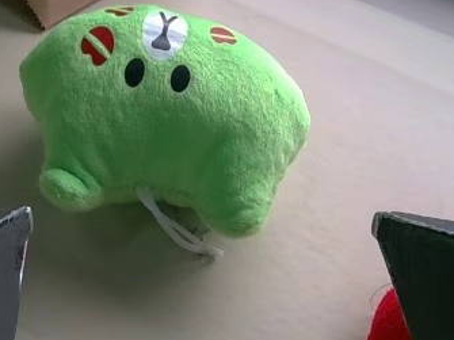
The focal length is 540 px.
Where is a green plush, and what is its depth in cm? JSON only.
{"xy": [163, 111], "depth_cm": 17.0}
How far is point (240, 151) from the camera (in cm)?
16.8
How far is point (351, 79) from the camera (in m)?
0.254
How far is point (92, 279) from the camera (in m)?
0.176
